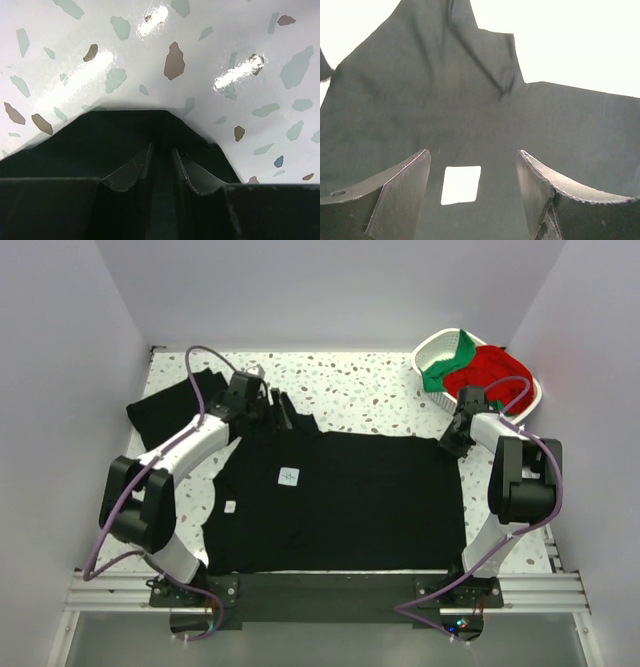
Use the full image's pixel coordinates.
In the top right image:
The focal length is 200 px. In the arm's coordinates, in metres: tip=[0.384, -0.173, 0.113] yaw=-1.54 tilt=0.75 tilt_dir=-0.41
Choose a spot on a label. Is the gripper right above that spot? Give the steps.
Label: at (460, 186)
Where the gripper would land: (444, 128)
Gap right in the picture ≈ 0.020 m
Gap up in the picture ≈ -0.082 m
Picture right, in the arm's axes = (cos(yaw), sin(yaw)) = (cos(-1.54), sin(-1.54)) = (0.031, -1.000)
Picture up, in the arm's axes = (-sin(yaw), cos(yaw)) = (1.000, 0.031)
Move = gap right × picture right + gap up × picture up = 0.020 × (0.031, -1.000) + (-0.082) × (1.000, 0.031) = (-0.081, -0.023) m
New position = tip + move = (0.384, -0.173) + (-0.081, -0.023) = (0.303, -0.196) m
Distance to move = √((-0.081)² + (-0.023)²) = 0.084 m
Lined up (within 0.02 m)? 0.084 ≥ 0.02, so no
